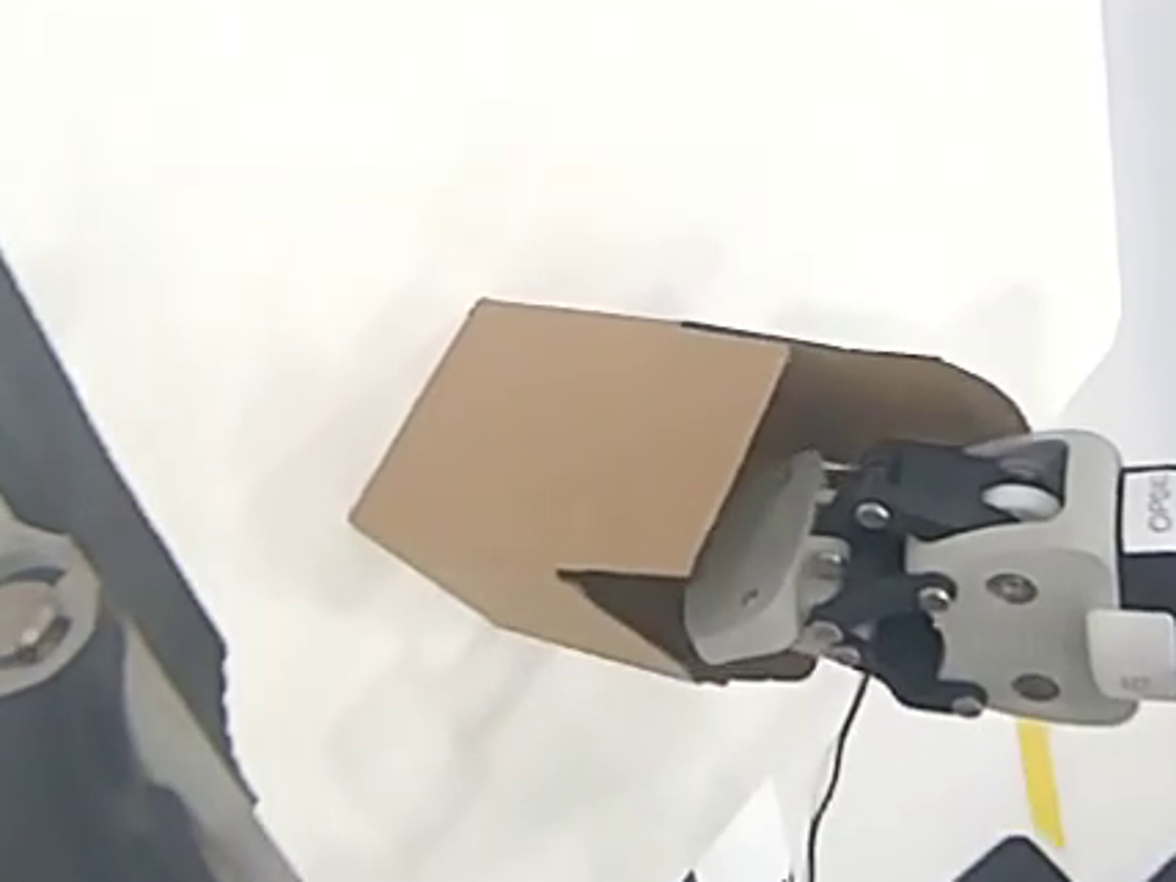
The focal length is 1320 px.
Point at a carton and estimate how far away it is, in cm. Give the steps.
Pixel: (567, 487)
Edges: (655, 667), (704, 327)
Apparent size = √((704 − 655)² + (667 − 327)²) = 344 px
Actual size ≈ 9.1 cm
Depth = focal length × actual size / apparent size = 1320 × 9.1 / 344 = 34.9 cm
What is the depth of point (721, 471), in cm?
31.5
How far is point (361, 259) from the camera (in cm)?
37.4
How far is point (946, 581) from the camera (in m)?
0.313
